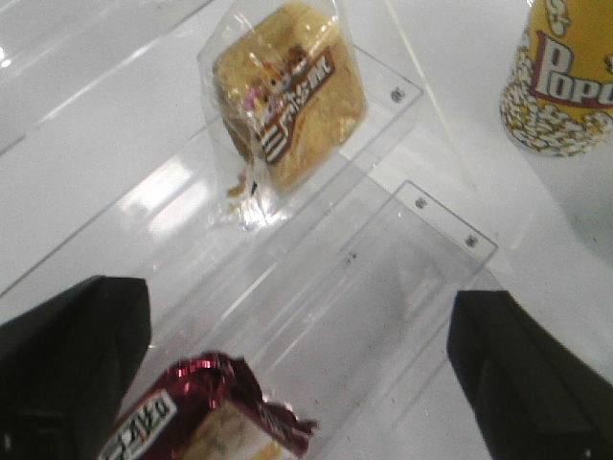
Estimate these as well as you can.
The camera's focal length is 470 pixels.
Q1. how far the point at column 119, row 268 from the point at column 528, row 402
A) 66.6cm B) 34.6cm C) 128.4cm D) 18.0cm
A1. B

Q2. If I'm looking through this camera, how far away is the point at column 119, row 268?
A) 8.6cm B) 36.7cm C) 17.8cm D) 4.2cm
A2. B

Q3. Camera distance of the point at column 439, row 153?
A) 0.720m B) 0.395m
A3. B

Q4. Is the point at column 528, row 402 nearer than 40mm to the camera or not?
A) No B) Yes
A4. A

